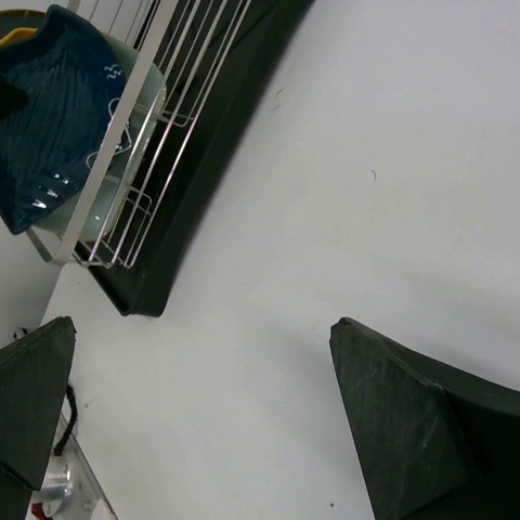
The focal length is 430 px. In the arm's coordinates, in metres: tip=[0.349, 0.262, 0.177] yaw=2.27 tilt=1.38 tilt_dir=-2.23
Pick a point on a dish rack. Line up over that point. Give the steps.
Dish rack: at (213, 49)
Where the gripper would land: (423, 381)
Error right in the picture: about -0.111 m
Error up in the picture: about 0.342 m
Picture right, in the arm's axes = (cos(yaw), sin(yaw)) = (cos(2.27), sin(2.27)) = (-0.644, 0.765)
Picture up, in the arm's axes = (-sin(yaw), cos(yaw)) = (-0.765, -0.644)
Move = error right * picture right + error up * picture up = -0.111 * (-0.644, 0.765) + 0.342 * (-0.765, -0.644) = (-0.190, -0.305) m
Goal = tip + move = (0.349, 0.262) + (-0.190, -0.305) = (0.159, -0.043) m
Length of the move = sqrt((-0.190)^2 + (-0.305)^2) = 0.359 m
Lined up before moving (within 0.02 m)? 0.359 >= 0.02, so no
